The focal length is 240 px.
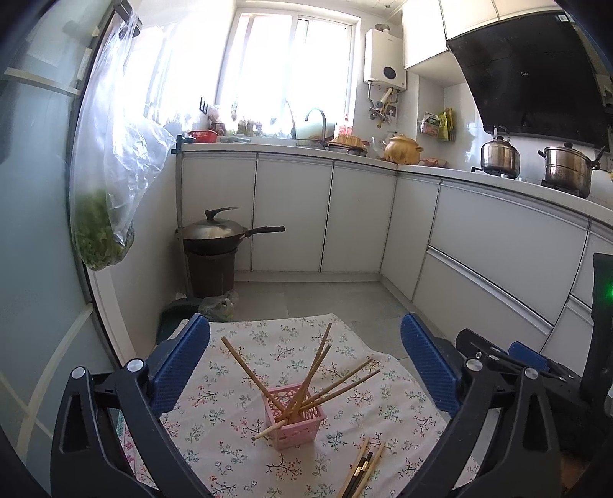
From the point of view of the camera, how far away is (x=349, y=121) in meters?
1.654

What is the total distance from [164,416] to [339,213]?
1.218 meters

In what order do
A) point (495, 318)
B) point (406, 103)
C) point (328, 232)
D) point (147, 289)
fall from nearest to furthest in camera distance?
point (495, 318) → point (147, 289) → point (328, 232) → point (406, 103)

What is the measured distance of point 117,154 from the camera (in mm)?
206

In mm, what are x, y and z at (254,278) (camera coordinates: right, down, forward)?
(-306, 162, 1354)

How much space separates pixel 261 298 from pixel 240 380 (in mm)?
815

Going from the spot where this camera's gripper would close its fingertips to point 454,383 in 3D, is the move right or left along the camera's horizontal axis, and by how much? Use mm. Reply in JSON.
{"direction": "right", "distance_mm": 51}

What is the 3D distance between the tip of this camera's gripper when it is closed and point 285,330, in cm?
49.6

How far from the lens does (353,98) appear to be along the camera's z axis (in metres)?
1.582

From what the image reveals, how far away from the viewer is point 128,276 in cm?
59.2

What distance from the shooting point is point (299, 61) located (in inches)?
59.36

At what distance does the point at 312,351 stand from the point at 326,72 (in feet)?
6.665

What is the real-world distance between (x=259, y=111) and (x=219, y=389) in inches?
71.23

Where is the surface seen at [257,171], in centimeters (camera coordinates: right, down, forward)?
(-25.3, -40.5, 114.0)

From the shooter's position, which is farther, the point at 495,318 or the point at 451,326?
the point at 451,326

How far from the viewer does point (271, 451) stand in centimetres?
28.1

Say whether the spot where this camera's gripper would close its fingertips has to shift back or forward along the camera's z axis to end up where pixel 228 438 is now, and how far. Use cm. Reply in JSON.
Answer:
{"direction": "forward", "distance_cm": 15.8}

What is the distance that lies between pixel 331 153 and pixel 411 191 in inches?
18.72

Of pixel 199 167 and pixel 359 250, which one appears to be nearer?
pixel 199 167

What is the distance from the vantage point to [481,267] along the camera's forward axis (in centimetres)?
70.8

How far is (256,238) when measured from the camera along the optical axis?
1.263 metres

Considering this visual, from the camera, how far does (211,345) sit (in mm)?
499

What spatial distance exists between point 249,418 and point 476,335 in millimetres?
394

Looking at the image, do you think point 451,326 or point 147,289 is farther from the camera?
point 451,326

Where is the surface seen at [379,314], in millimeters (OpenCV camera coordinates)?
(382, 340, 1182)

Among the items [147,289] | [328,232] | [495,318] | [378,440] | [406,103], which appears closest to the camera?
[378,440]

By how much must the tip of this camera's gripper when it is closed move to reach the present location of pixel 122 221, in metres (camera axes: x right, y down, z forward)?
(-0.223, -0.070, 0.090)
